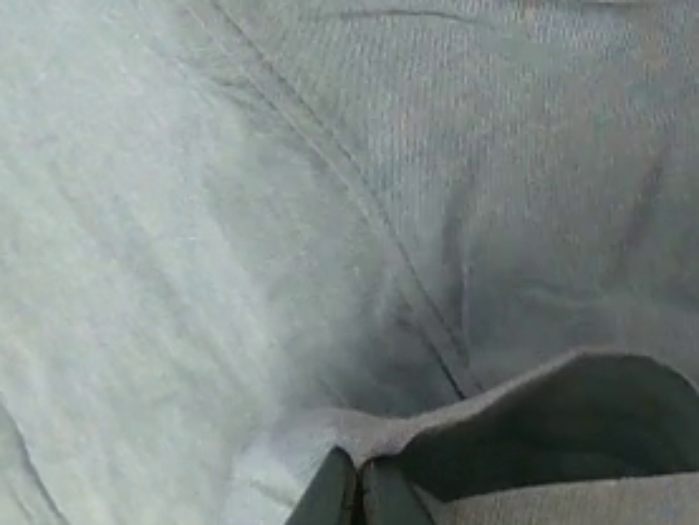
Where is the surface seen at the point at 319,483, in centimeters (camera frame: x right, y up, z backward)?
(-0.4, -3.0, -13.2)

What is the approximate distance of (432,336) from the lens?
0.245 meters

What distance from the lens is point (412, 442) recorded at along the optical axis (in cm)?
15.6

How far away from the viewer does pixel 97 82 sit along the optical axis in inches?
11.48

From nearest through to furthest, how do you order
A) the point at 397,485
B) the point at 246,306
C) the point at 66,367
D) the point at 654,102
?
the point at 397,485, the point at 654,102, the point at 246,306, the point at 66,367

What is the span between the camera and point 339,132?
23.0 centimetres

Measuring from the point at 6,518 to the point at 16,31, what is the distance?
18.4cm

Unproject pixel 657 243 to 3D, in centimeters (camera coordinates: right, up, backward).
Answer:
(6.7, 0.4, -21.2)

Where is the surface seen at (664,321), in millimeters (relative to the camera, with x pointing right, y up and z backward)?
(71, -13, -216)

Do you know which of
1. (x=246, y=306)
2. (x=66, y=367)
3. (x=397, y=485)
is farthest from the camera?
(x=66, y=367)

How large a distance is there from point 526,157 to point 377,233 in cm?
4.3

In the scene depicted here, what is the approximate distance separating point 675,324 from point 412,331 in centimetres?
6.5

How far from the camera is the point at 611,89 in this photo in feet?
0.670

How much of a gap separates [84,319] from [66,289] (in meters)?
0.011

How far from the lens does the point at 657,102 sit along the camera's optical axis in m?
0.201

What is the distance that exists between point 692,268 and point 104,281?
7.19 inches

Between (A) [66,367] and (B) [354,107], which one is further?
(A) [66,367]

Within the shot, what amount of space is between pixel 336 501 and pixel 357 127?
121mm

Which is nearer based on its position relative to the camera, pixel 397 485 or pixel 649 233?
pixel 397 485

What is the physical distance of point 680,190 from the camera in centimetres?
20.6

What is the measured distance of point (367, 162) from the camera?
0.232 metres

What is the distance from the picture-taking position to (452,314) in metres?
0.240
